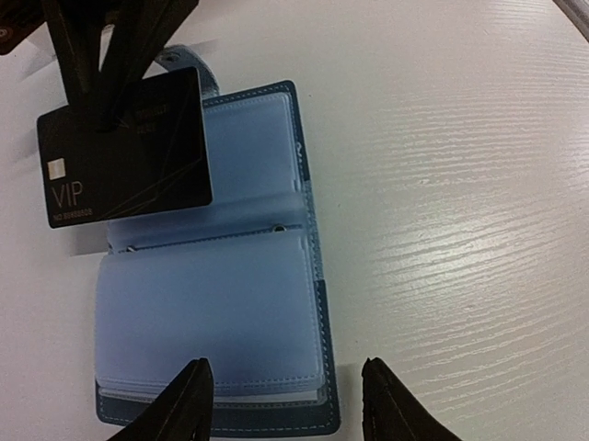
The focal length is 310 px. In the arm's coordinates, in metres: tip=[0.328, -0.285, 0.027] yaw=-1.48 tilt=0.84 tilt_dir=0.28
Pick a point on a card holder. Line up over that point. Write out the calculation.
Card holder: at (211, 293)
Where the gripper would land: (289, 374)
Gap right in the image ≈ -0.031 m
Gap up in the image ≈ 0.030 m
Image right, in the arm's axes = (cos(yaw), sin(yaw)) = (cos(-1.48), sin(-1.48)) = (0.091, -0.996)
Image up, in the arm's axes = (-sin(yaw), cos(yaw)) = (0.996, 0.091)
Move = gap right * image right + gap up * image up = -0.031 * (0.091, -0.996) + 0.030 * (0.996, 0.091) = (0.027, 0.034) m
New position = tip + move = (0.328, -0.285) + (0.027, 0.034) = (0.355, -0.251) m
Length of the move = sqrt(0.027^2 + 0.034^2) = 0.043 m
Already lined up (within 0.02 m)? 0.043 >= 0.02, so no
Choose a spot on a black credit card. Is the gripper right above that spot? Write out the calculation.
Black credit card: at (125, 152)
Where the gripper would land: (289, 374)
Gap right in the image ≈ -0.061 m
Gap up in the image ≈ 0.080 m
Image right, in the arm's axes = (cos(yaw), sin(yaw)) = (cos(-1.48), sin(-1.48)) = (0.091, -0.996)
Image up, in the arm's axes = (-sin(yaw), cos(yaw)) = (0.996, 0.091)
Move = gap right * image right + gap up * image up = -0.061 * (0.091, -0.996) + 0.080 * (0.996, 0.091) = (0.074, 0.068) m
New position = tip + move = (0.328, -0.285) + (0.074, 0.068) = (0.402, -0.217) m
Length of the move = sqrt(0.074^2 + 0.068^2) = 0.100 m
Lined up (within 0.02 m)? 0.100 >= 0.02, so no
